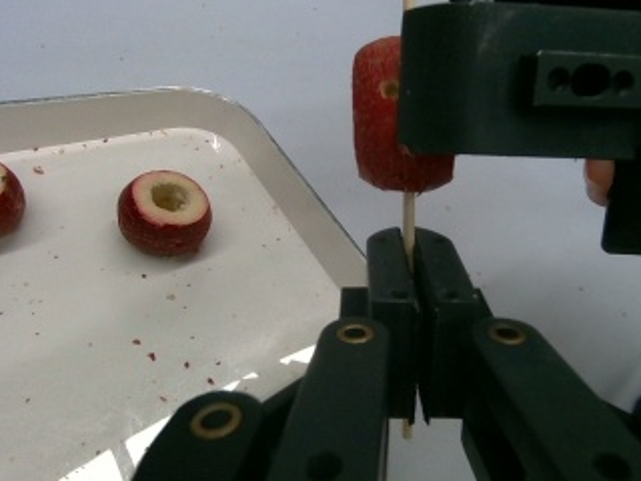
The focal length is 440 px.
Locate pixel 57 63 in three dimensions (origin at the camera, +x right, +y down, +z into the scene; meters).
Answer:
(-0.126, -0.085, 0.220)

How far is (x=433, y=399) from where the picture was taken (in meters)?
0.074

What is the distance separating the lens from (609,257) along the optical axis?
248 mm

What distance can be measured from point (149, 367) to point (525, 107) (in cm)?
13.0

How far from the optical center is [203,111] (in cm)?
21.1

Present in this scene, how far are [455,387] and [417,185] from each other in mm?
36

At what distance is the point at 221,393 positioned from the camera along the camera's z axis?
62 mm

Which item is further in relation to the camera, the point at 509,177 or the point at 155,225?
the point at 509,177

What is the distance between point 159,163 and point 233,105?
4.4 cm

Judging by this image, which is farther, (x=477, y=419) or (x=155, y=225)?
(x=155, y=225)

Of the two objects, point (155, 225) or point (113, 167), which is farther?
point (113, 167)

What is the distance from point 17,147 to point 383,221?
0.155m

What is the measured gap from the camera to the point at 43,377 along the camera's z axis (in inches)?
5.17

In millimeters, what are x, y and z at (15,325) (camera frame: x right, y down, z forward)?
(-91, 25, 138)

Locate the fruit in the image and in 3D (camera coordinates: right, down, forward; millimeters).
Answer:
[391, 113], at (12, -22, 73)

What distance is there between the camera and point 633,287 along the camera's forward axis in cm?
23.7

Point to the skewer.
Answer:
[407, 213]

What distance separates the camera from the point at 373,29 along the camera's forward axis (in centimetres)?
35.3

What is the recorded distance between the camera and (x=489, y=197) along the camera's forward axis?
0.253m
